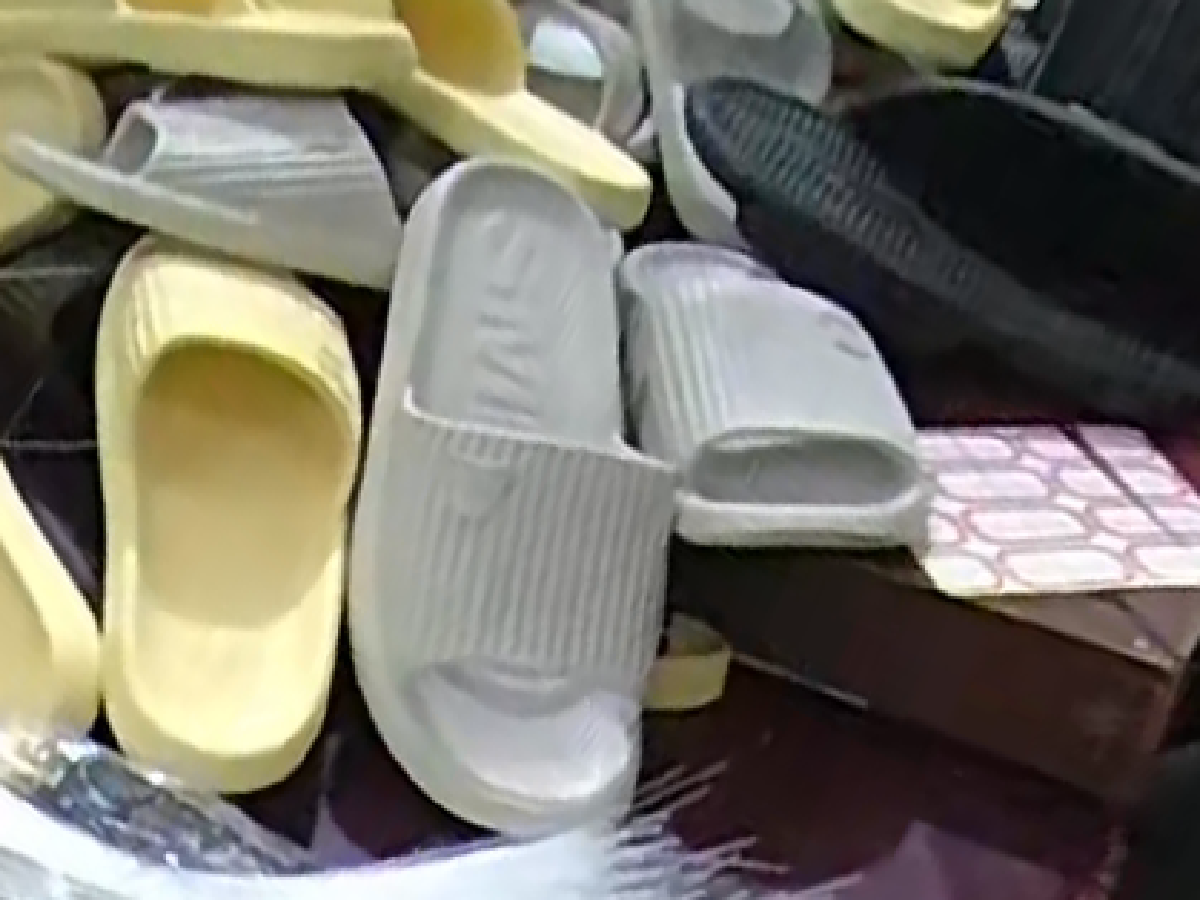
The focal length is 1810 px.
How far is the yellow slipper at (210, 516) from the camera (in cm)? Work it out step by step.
Opposite edges: (224, 259), (224, 793)
Real size parallel to the image plane ≈ 20.0 cm
Apparent size = 793 − 259 = 534 px
Distance = focal length × real size ÷ apparent size = 1810 × 20.0 ÷ 534 = 67.8 cm
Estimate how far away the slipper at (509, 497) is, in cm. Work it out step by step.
Opposite edges: (557, 183), (466, 823)
Real size parallel to the image plane ≈ 24.8 cm
Apparent size = √((557 − 466)² + (823 − 183)²) = 646 px
Distance = focal length × real size ÷ apparent size = 1810 × 24.8 ÷ 646 = 69.5 cm
